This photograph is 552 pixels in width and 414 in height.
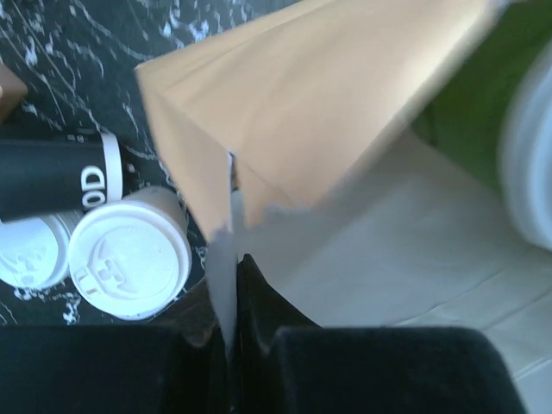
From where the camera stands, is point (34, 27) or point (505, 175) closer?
point (505, 175)

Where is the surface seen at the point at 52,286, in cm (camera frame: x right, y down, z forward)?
(-22.0, 7.9, 34.6)

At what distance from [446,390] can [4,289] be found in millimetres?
470

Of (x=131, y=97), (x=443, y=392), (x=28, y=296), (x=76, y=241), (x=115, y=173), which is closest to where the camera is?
(x=443, y=392)

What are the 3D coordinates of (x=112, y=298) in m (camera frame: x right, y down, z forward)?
(-0.121, 0.068, 0.265)

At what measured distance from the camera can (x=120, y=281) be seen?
0.862 feet

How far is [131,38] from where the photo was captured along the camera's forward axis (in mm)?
323

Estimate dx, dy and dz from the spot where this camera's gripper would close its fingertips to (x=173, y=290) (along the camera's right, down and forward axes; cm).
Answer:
(-6.0, 4.3, 12.2)

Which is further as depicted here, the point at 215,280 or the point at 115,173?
the point at 115,173

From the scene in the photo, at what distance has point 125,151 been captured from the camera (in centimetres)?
35.1

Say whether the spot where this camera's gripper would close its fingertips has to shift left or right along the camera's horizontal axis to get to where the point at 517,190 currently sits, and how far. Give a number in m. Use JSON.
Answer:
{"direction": "right", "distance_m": 0.084}

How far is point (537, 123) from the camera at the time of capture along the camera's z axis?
0.333ft

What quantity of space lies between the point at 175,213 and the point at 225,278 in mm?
211

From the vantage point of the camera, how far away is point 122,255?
258 mm

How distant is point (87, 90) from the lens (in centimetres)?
33.0

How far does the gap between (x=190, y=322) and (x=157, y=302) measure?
0.21 metres

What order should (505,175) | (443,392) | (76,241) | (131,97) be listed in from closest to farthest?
(443,392), (505,175), (76,241), (131,97)

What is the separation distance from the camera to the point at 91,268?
25.8cm

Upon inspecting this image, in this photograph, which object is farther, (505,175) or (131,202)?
(131,202)

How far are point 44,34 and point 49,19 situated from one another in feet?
0.05

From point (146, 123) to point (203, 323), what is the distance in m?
0.31

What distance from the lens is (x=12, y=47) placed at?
0.31 meters

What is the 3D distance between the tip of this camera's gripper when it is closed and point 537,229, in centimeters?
9.9

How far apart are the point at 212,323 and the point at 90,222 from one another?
0.698 feet

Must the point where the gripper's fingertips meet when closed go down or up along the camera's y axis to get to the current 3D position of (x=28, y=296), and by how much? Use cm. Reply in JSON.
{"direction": "down", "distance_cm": 7.9}

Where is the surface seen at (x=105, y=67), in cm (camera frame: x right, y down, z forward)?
(-15.6, -12.7, 32.7)

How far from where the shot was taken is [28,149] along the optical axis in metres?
0.26
